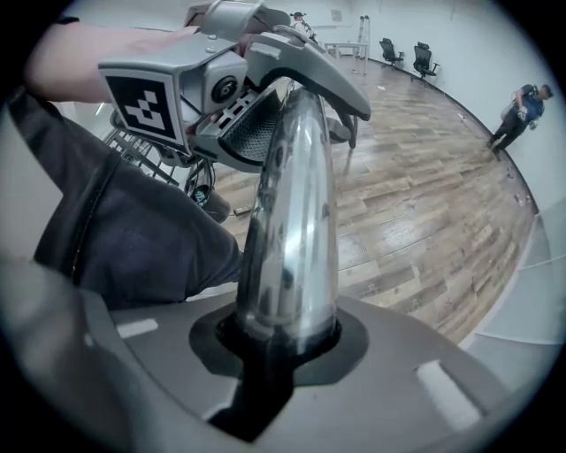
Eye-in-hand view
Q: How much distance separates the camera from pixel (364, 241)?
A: The depth is 74.5 centimetres.
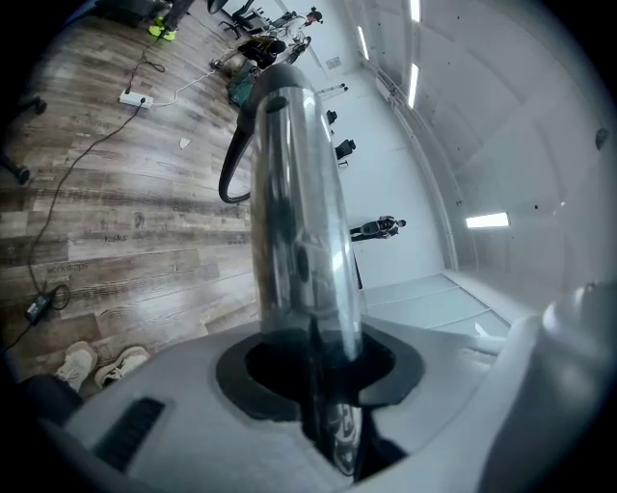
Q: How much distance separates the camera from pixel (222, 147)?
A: The depth is 94.2 centimetres.
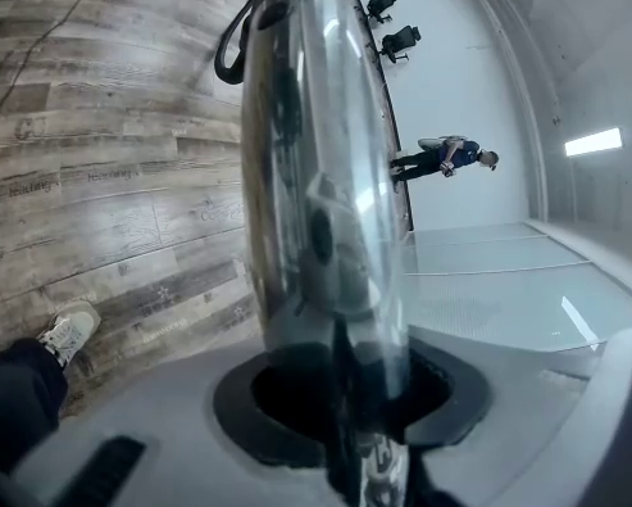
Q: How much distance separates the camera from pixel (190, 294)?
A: The depth is 66.3 centimetres.
